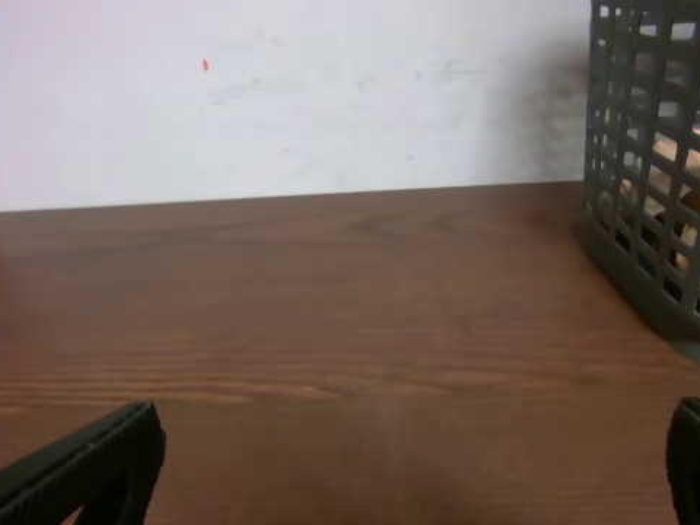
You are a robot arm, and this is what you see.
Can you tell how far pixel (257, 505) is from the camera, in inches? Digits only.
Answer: 10.3
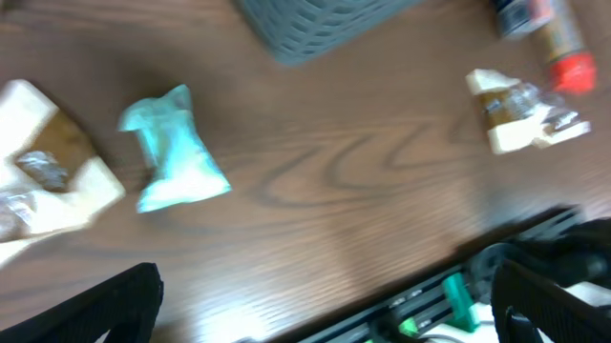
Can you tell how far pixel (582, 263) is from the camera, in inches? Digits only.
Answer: 14.1
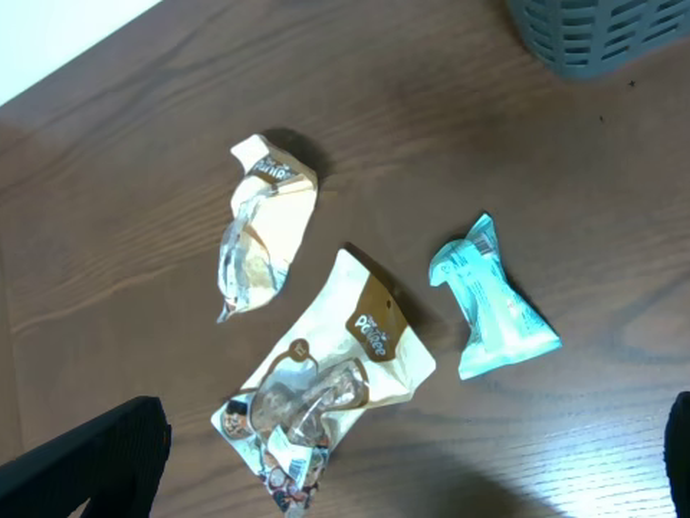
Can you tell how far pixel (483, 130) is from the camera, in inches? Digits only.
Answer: 16.9
